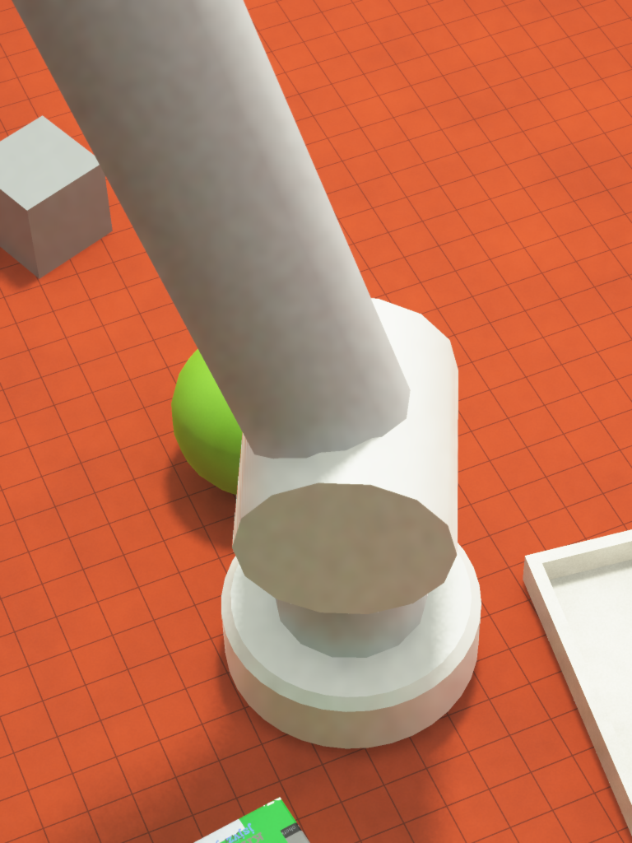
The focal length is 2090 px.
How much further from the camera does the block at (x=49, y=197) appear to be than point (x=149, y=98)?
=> about 366 millimeters
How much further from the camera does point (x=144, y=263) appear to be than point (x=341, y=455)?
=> about 281 millimeters
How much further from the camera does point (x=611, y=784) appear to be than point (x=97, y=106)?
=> about 208 millimeters
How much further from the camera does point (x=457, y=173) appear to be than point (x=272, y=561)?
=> about 287 millimeters
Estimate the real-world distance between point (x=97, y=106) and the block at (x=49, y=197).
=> about 365 millimeters
